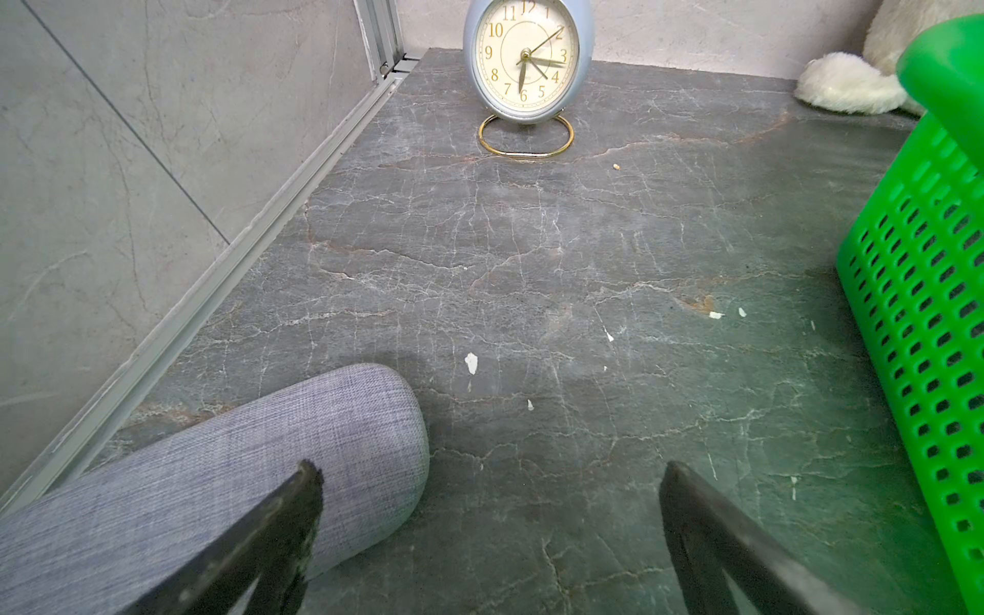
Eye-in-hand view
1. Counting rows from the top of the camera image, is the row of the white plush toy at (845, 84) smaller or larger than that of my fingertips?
smaller
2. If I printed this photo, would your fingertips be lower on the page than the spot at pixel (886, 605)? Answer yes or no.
no
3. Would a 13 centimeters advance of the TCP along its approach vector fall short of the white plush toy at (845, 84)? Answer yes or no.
yes
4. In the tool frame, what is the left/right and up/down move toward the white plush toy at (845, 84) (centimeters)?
right 27.3 centimeters, then up 10.3 centimeters
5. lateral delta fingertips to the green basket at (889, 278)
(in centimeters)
right 17.2 centimeters
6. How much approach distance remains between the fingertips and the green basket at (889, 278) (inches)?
2.9 inches
